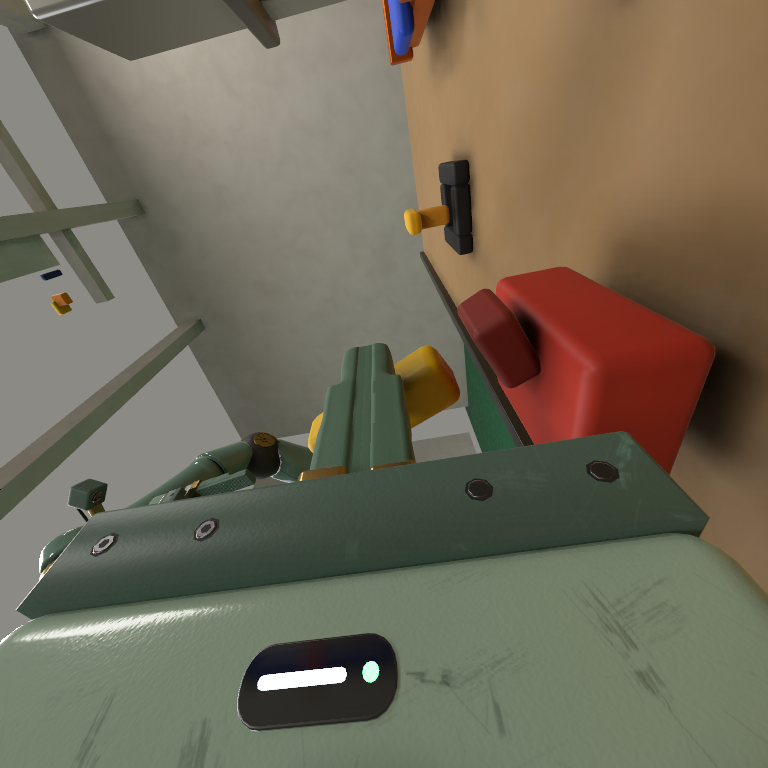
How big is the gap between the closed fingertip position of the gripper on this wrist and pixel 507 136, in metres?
0.260

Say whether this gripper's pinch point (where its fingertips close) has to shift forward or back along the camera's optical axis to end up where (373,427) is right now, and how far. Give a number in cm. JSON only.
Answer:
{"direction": "back", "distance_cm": 5.5}

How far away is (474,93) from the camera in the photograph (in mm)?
344

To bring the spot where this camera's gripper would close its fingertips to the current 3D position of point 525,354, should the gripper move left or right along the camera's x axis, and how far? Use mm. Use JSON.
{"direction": "right", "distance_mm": 63}

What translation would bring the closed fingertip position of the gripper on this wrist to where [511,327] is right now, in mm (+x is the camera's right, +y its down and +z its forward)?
(55, -13, -24)

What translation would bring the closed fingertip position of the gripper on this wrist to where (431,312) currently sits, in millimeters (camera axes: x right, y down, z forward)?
(720, -1065, 4885)

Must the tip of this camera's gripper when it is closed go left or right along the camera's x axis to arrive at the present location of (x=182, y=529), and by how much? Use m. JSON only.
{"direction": "left", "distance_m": 0.032}

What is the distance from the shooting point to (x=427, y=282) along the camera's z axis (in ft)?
15.728

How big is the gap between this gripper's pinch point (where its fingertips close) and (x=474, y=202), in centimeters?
36.0

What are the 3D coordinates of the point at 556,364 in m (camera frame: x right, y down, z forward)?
(0.064, -0.007, 0.124)

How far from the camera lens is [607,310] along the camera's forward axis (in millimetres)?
127

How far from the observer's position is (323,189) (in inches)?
163.33

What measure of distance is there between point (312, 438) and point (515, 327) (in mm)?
106

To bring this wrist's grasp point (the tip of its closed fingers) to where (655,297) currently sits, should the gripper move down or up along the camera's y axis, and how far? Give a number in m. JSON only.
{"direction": "up", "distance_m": 0.030}

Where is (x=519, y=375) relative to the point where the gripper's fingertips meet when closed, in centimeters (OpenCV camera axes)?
(6.3, 0.5, -1.2)

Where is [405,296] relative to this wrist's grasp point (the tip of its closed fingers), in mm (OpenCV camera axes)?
(320, -1269, 4745)

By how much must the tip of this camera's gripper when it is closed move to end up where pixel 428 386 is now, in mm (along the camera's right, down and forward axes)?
(26, 10, -5)

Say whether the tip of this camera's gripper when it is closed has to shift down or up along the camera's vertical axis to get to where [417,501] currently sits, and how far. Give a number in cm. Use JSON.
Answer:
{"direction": "down", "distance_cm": 2.9}

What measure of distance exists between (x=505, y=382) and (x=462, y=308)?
38 millimetres
